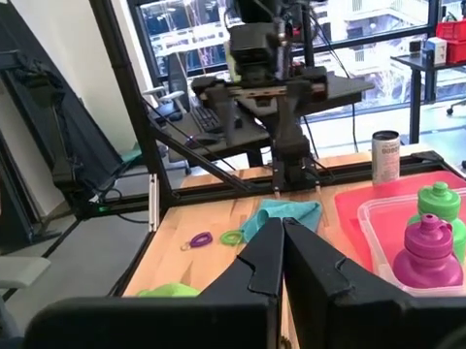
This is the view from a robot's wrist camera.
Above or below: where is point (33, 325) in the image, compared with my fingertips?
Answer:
Below.
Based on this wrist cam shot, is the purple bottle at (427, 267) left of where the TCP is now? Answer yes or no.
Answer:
No.
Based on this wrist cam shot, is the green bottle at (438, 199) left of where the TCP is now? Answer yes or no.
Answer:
No.
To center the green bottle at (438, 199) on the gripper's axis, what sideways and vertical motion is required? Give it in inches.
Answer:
8.5 to the right, 4.3 down
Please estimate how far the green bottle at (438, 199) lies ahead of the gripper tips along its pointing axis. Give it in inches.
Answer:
10.2
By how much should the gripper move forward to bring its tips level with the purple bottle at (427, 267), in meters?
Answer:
0.187
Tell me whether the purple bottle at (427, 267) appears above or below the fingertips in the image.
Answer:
Below.
